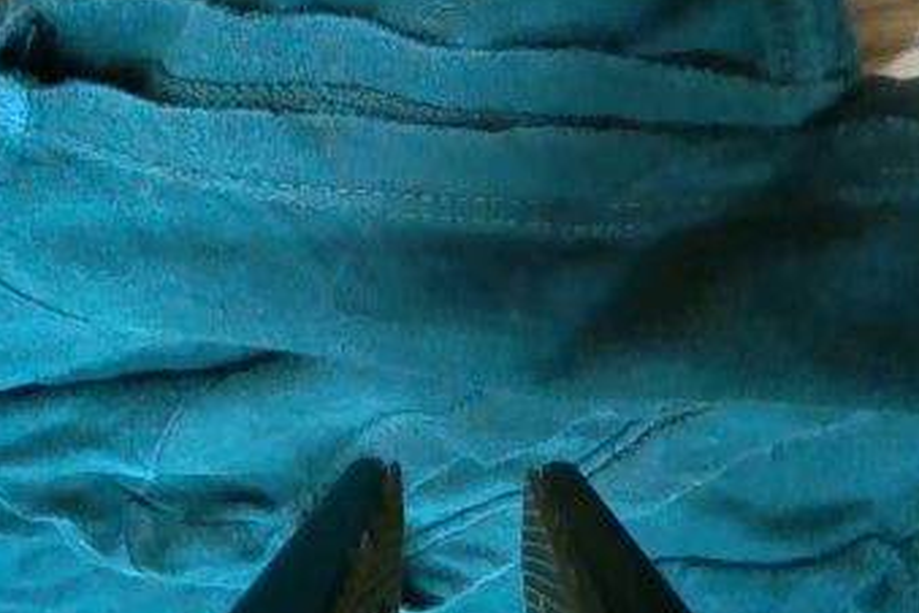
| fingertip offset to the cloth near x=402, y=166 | 9mm left, 17mm up, 54mm forward |
